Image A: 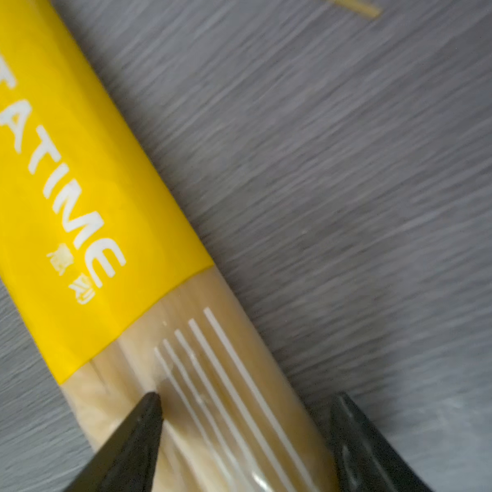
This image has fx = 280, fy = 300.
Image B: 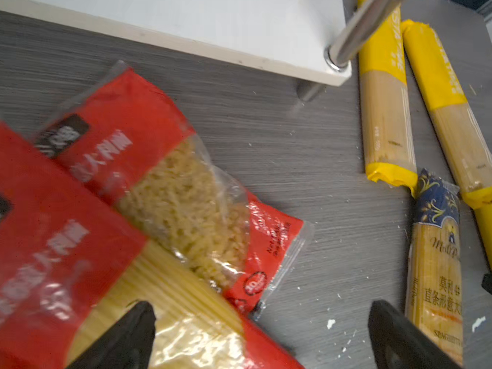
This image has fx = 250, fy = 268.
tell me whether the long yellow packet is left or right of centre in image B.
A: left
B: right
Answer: B: right
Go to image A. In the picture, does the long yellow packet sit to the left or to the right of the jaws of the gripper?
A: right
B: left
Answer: B: left
